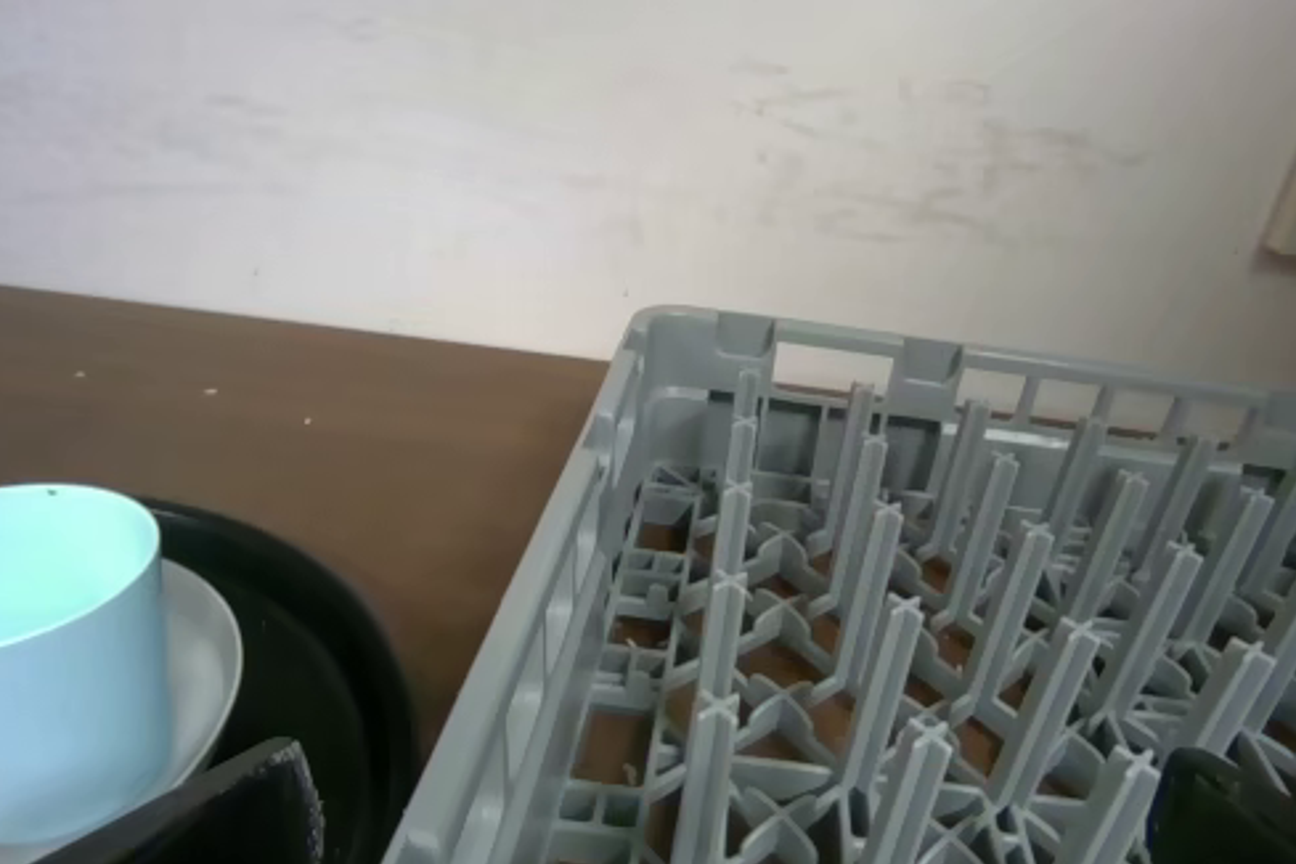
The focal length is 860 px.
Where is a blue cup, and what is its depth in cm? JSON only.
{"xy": [25, 658], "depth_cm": 20.6}
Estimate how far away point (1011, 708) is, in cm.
33.3
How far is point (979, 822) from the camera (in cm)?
28.3
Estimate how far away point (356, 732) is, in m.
0.301
